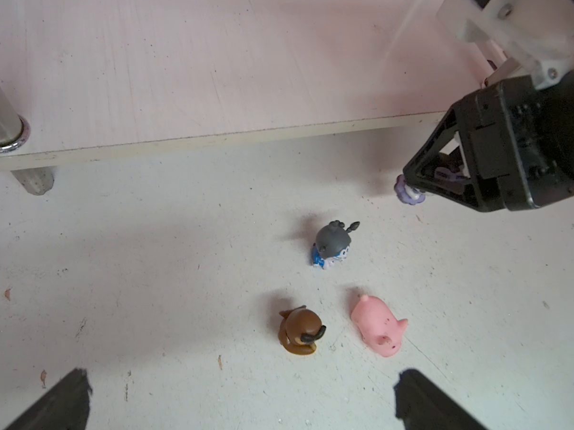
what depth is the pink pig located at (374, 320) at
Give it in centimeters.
26 cm
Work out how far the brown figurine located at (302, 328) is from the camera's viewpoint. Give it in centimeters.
23 cm
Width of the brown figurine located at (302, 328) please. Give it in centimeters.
3 cm
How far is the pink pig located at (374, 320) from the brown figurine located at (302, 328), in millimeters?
73 mm
